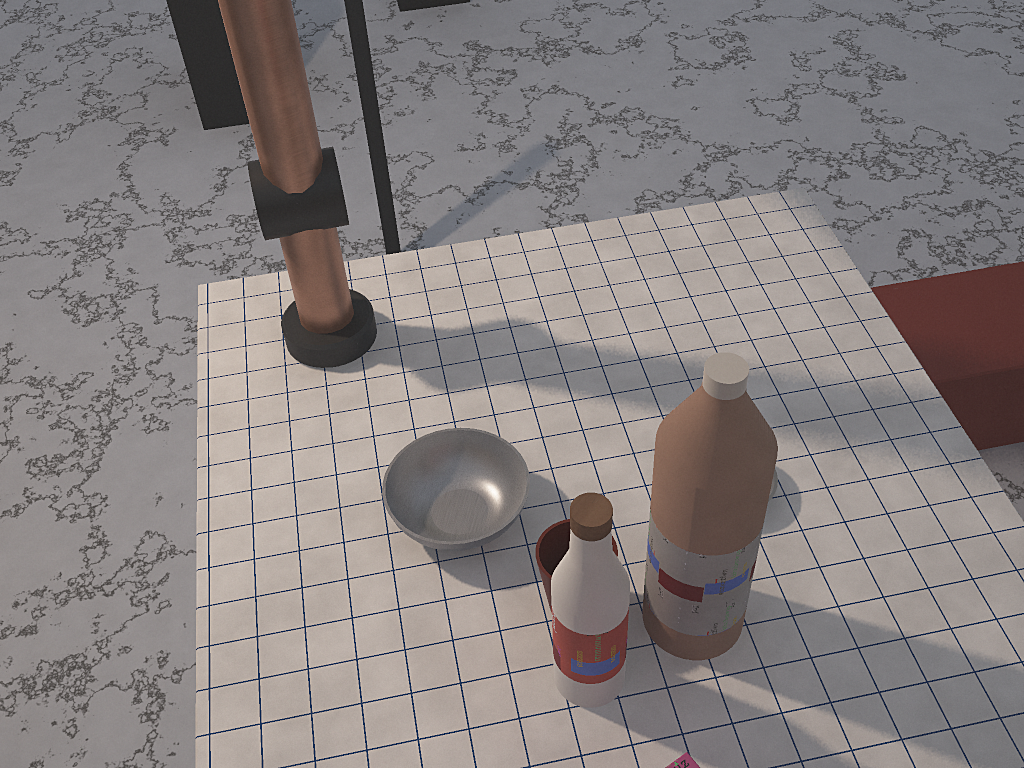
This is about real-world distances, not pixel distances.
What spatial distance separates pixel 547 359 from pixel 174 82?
2586 mm

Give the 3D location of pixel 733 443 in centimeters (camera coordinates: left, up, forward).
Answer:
(-15.3, -4.1, 74.8)

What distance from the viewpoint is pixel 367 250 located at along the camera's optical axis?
2.739 m

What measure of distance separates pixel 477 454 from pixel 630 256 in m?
0.368

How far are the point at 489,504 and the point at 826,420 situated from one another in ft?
1.170

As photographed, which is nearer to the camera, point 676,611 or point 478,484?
point 676,611

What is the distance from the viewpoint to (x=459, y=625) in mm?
961

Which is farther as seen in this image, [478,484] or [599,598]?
[478,484]

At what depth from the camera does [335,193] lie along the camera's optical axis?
1051 mm

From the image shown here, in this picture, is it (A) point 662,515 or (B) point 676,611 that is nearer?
(A) point 662,515

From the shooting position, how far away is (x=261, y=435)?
3.702ft

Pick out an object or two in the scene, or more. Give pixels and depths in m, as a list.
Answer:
- bottle (590, 608): 0.797 m

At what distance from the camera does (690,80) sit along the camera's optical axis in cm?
322.6

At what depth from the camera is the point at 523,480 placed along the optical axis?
3.362 ft

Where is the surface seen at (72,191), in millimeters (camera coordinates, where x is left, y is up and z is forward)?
(1205, 528, 2976)

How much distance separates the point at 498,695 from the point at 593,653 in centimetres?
11.8

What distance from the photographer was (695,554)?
2.683 feet

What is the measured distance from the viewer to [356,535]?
3.392ft
